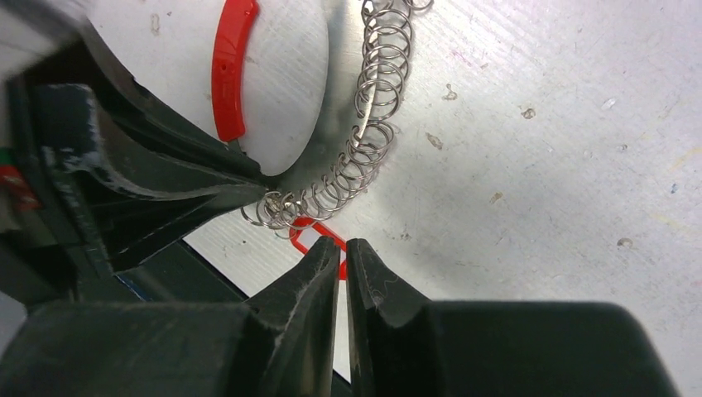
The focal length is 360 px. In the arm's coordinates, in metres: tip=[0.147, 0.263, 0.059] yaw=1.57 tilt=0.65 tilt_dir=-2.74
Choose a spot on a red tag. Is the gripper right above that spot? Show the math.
Red tag: at (303, 237)
Going straight down, the gripper lands at: (370, 204)
Offset right in the image ≈ -0.041 m
Offset up in the image ≈ -0.024 m
Image right, in the arm's axes = (cos(yaw), sin(yaw)) = (cos(1.57), sin(1.57)) = (0.001, 1.000)
Image up, in the arm's axes = (-sin(yaw), cos(yaw)) = (-1.000, 0.001)
Move = offset right · image right + offset up · image up = -0.041 · (0.001, 1.000) + (-0.024) · (-1.000, 0.001) = (0.024, -0.041) m
Target = tip + move = (0.147, 0.263) + (0.024, -0.041) = (0.171, 0.222) m
Length of the move = √(0.024² + (-0.041)²) = 0.048 m
Lined up (within 0.02 m)? 0.048 ≥ 0.02, so no
